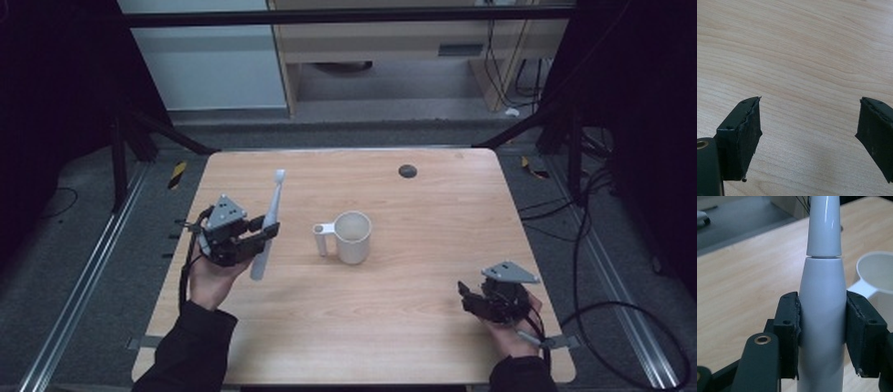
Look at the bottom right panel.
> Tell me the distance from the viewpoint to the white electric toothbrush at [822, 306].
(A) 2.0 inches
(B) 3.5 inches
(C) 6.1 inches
B
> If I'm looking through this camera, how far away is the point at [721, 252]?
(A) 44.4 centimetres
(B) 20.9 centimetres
A
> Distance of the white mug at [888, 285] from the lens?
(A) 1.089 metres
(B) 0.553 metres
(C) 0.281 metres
C
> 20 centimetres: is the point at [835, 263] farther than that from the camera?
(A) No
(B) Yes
A
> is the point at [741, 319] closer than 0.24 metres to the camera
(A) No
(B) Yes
A
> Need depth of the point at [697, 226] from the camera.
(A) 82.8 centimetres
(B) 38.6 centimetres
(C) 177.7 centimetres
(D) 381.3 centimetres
C
